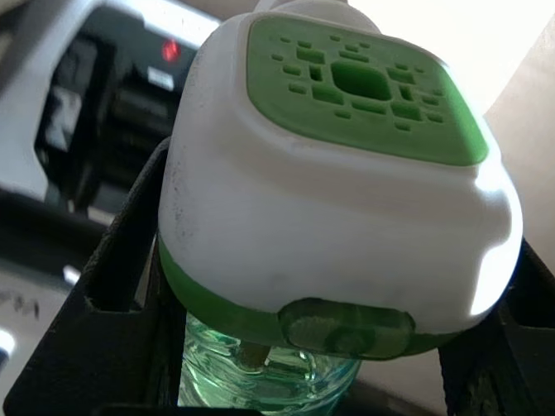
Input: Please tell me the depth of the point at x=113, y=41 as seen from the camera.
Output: ~83.9 cm.
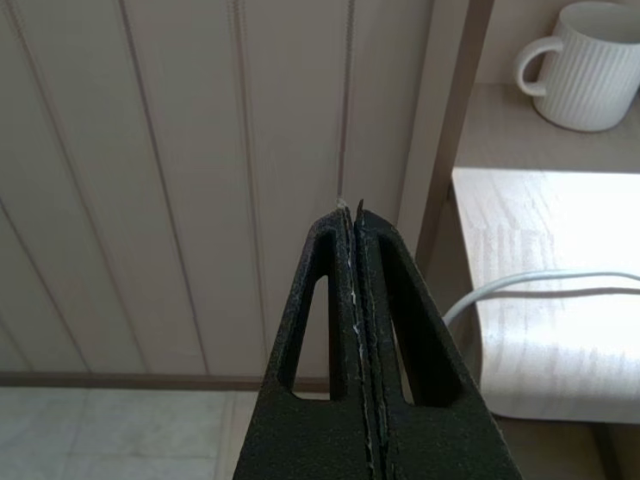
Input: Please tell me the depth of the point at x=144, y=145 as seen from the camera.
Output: ~68.0 cm.
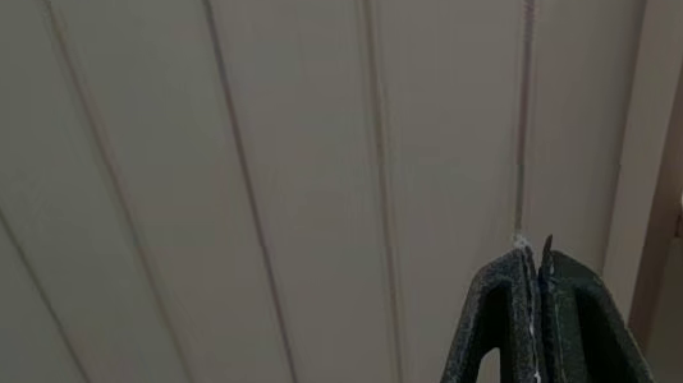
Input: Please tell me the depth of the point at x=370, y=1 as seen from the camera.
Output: ~61.5 cm.
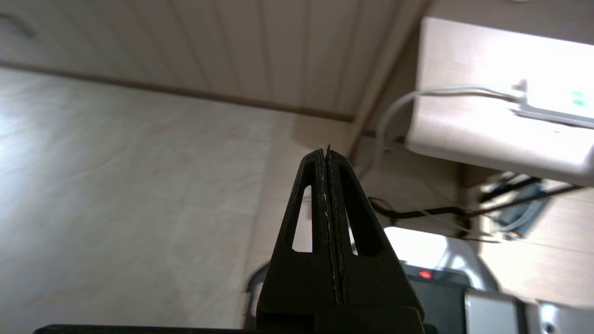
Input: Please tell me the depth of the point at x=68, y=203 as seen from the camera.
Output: ~108.0 cm.
